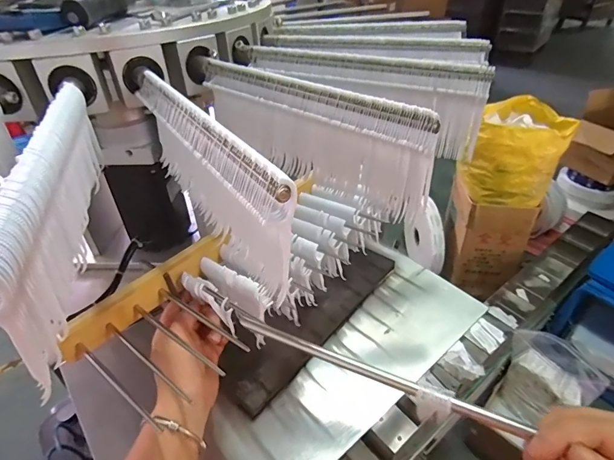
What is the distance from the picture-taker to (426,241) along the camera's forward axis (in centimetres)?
179.5

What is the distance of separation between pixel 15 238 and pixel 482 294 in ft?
6.256

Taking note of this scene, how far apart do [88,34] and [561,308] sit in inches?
68.90

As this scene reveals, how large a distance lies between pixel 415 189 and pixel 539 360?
1261 millimetres

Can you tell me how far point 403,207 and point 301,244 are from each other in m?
0.189

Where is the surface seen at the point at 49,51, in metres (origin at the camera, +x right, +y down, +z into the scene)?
(-0.191, -0.133, 0.279)

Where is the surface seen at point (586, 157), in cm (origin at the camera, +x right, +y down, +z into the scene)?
(139.0, -36.2, 187.0)

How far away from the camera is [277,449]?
0.374 metres

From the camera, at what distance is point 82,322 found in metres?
0.338

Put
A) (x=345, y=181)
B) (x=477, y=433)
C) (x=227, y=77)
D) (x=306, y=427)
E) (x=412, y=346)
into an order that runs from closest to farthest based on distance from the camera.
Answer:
(x=345, y=181) → (x=227, y=77) → (x=306, y=427) → (x=412, y=346) → (x=477, y=433)

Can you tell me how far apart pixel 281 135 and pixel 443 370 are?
1.066 metres

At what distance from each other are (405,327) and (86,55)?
44.5 cm

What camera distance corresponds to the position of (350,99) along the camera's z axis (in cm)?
24.3

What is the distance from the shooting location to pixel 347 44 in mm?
386

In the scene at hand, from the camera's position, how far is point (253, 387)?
412 millimetres

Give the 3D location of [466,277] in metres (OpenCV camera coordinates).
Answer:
(0.722, 0.215, 1.705)

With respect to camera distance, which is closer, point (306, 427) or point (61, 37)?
point (61, 37)

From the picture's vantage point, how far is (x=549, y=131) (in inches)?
50.79

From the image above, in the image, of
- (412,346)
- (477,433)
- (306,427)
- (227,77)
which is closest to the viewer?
(227,77)

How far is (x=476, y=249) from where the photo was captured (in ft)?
5.210

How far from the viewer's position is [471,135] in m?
0.312

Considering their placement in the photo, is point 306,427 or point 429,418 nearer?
point 306,427

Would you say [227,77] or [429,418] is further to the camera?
[429,418]
